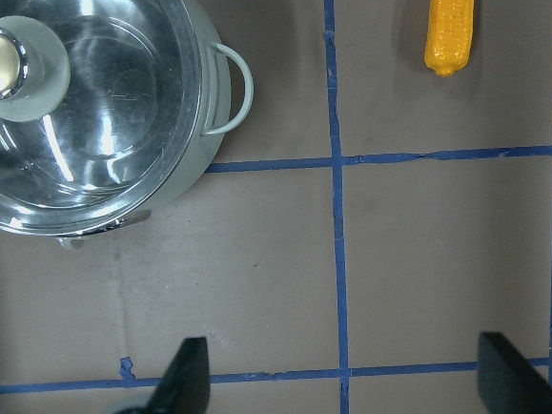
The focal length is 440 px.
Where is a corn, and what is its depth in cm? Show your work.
Pixel: (450, 13)
Endpoints: (429, 14), (473, 18)
Size in pixels = √((473 - 429)² + (18 - 14)²) = 44 px
Actual size ≈ 4.1 cm
Depth = focal length · actual size / size in pixels = 440 · 4.1 / 44 = 41.0 cm
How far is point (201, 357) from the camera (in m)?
0.14
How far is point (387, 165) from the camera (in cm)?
46.6
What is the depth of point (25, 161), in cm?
38.2
